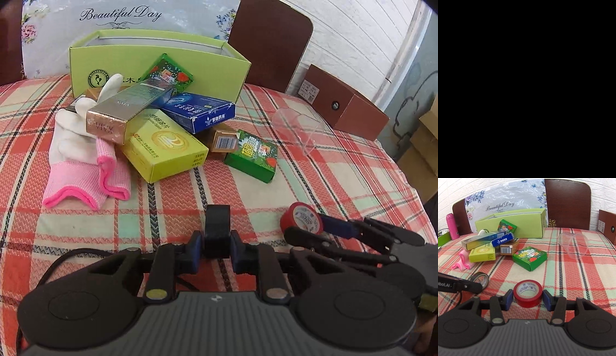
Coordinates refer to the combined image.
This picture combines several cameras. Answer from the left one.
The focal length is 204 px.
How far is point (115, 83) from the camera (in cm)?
18.8
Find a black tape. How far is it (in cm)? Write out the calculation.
Location: (217, 230)
Edges: (217, 204), (217, 258)
Apparent span = 258 − 204 = 54 px
Actual span ≈ 4.1 cm
Depth = focal length × actual span ÷ apparent span = 204 × 4.1 ÷ 54 = 15.5 cm
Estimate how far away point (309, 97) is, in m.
0.486
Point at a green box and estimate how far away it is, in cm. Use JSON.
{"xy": [152, 59], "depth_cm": 23.5}
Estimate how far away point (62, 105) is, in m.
0.224
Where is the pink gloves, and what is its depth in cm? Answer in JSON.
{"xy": [82, 164], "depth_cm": 16.3}
